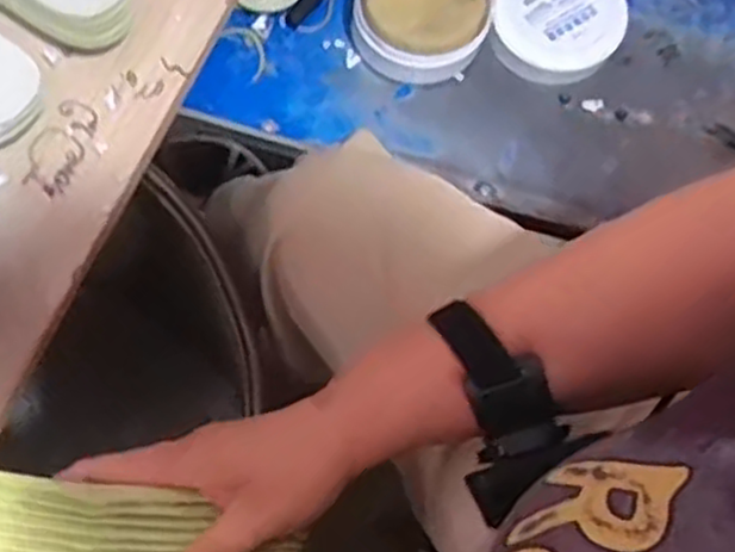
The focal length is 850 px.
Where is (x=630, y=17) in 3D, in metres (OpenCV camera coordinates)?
(0.211, -0.212, 0.761)

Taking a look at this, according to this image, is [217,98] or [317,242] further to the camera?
[217,98]

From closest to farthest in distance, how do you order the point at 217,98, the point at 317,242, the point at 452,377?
the point at 452,377 < the point at 317,242 < the point at 217,98

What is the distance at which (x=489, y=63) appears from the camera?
724 millimetres

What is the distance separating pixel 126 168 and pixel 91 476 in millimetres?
253

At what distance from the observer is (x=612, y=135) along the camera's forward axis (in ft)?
2.330

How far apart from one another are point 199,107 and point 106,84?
0.078 metres

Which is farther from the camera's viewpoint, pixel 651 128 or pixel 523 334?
pixel 651 128

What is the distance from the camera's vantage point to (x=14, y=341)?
1.775ft

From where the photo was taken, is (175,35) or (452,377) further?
(175,35)

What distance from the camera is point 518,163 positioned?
0.676m

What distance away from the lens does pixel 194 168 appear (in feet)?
3.508

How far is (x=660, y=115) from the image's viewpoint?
0.720 meters

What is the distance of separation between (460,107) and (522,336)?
30.3 cm

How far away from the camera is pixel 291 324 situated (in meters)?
0.634

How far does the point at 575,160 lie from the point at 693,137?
10.4 cm

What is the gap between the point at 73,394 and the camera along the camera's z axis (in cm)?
96.2

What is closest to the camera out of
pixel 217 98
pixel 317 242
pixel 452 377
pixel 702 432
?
pixel 702 432

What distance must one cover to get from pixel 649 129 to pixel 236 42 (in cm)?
33.3

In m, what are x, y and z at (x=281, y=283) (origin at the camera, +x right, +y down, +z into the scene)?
(-0.063, 0.005, 0.610)

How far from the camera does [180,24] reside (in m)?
0.632

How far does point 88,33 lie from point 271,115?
15.3cm

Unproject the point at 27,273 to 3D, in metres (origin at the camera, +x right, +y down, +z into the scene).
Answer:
(-0.233, -0.003, 0.555)
